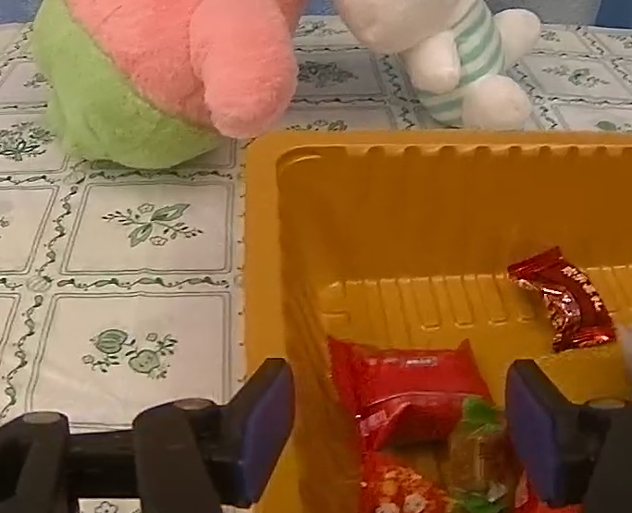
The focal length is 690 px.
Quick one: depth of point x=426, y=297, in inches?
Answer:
About 12.3 inches
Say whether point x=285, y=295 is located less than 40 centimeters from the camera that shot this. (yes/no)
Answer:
Yes
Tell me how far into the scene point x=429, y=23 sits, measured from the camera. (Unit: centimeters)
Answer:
About 37.3 centimeters
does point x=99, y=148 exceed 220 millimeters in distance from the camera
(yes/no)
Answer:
Yes
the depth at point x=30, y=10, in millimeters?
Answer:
About 741 millimeters
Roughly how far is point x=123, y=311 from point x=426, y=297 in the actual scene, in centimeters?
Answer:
About 13.7 centimeters
